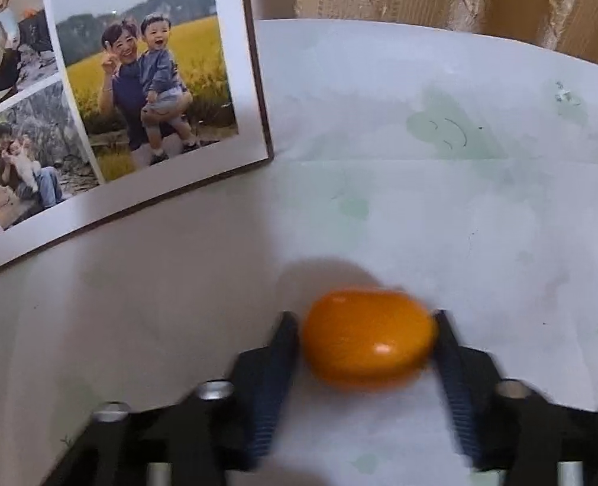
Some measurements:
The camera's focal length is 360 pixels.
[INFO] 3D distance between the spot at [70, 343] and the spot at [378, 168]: 16.2 centimeters
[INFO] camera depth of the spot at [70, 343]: 12.8 centimeters
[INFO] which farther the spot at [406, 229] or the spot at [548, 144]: The spot at [548, 144]
